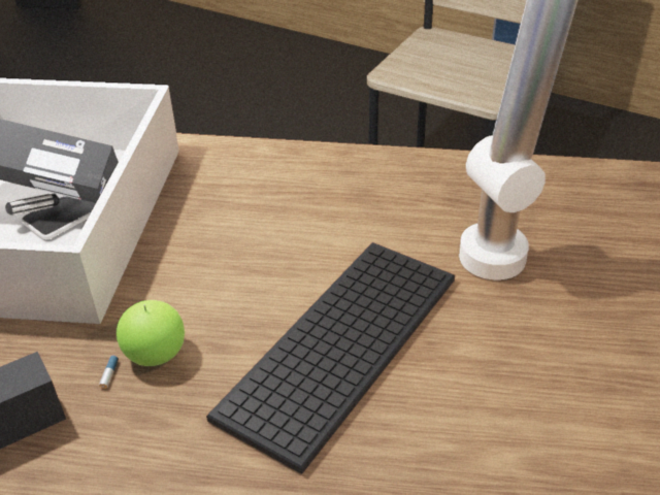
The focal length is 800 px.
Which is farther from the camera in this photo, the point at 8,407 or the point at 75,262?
the point at 75,262

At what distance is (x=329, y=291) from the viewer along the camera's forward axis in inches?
41.16

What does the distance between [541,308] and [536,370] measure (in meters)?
0.108

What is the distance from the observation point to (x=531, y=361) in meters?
0.964

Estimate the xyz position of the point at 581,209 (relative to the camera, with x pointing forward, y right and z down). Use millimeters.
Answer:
(1190, 376, -56)

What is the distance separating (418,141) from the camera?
2.857 metres

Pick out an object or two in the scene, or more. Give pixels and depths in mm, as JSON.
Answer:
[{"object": "keyboard", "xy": [331, 357], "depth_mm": 954}, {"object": "screwdriver", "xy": [33, 203], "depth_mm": 1161}, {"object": "box", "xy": [30, 156], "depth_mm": 1129}]

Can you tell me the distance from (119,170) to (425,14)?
1709 mm

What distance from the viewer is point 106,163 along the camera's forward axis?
1136mm

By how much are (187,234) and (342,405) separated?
1.296 ft

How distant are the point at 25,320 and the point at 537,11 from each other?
729 mm

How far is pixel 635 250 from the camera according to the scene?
111.7 cm

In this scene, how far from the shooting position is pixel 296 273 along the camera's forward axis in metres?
1.094

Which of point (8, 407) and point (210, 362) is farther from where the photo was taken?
point (210, 362)

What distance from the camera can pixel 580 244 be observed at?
112.8 cm

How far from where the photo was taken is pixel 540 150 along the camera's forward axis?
9.378 ft

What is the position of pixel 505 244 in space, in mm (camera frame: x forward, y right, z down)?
(1058, 234, -3)
